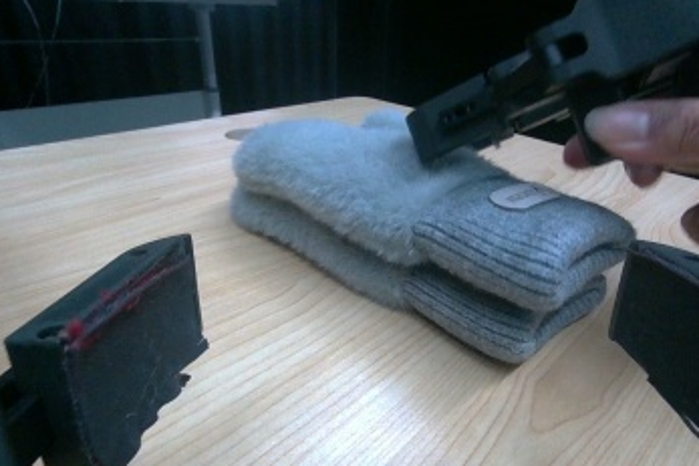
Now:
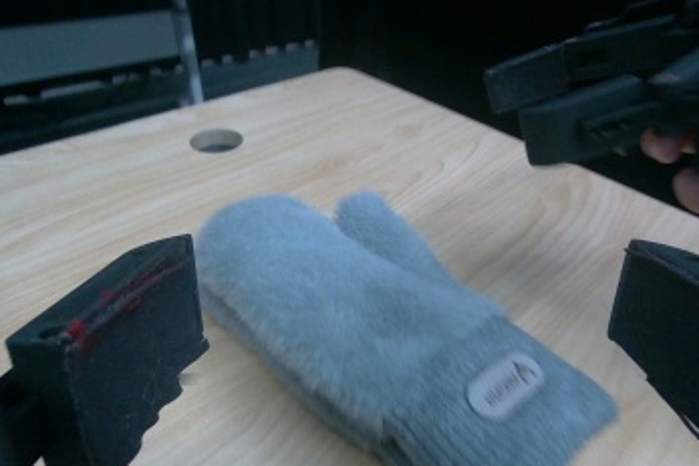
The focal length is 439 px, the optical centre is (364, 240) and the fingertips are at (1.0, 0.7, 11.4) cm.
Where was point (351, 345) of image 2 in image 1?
[381, 186]
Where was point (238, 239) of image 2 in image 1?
[277, 136]
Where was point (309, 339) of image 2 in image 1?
[342, 183]
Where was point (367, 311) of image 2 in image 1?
[395, 161]
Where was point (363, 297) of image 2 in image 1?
[392, 152]
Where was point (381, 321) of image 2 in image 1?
[408, 169]
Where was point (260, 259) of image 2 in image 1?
[295, 141]
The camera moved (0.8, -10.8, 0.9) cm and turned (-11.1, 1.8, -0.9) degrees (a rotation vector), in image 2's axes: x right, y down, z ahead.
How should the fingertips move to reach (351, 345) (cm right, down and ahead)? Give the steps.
In image 1: (381, 186)
Lens distortion: small
Corrected for the turn = (381, 186) rotated by (11.1, -1.8, 0.9) degrees = (369, 97)
Parallax in y = 97 - 345 = -248 px
Pixels from centre = 97 - 240 = -143 px
Depth = (focal length * move down - pixels from centre * move ahead) / parallax = (439 * (-10.8) - (-143) * 0.9) / (-248) = (-4741.2 - (-128.7)) / (-248) = -4612.5 / (-248) = 18.6 cm
Right of the camera = (x - centre x) * depth / focal length = (351 - 364) * 18.6 / 439 = -0.6 cm
Down from the camera = (y - centre y) * depth / focal length = (345 - 240) * 18.6 / 439 = 4.4 cm
Offset = (right, down, depth) - fingertips = (-0.6, 4.4, 18.6) - (1.0, 0.7, 11.4) = (-1.6, 3.7, 7.2) cm
Between the fingers? no
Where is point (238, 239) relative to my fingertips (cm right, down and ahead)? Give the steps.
In image 1: (277, 136)
Lens distortion: small
Corrected for the turn = (277, 136) rotated by (11.1, -1.8, 0.9) degrees = (258, 38)
Parallax in y = 38 - 239 = -201 px
Pixels from centre = 38 - 240 = -202 px
Depth = (focal length * move down - pixels from centre * move ahead) / parallax = (439 * (-10.8) - (-202) * 0.9) / (-201) = (-4741.2 - (-181.8)) / (-201) = -4559.4 / (-201) = 22.7 cm
Right of the camera = (x - centre x) * depth / focal length = (238 - 364) * 22.7 / 439 = -6.5 cm
Down from the camera = (y - centre y) * depth / focal length = (239 - 240) * 22.7 / 439 = -0.1 cm
Offset = (right, down, depth) - fingertips = (-6.5, -0.1, 22.7) - (1.0, 0.7, 11.4) = (-7.5, -0.8, 11.3) cm
Between the fingers? no
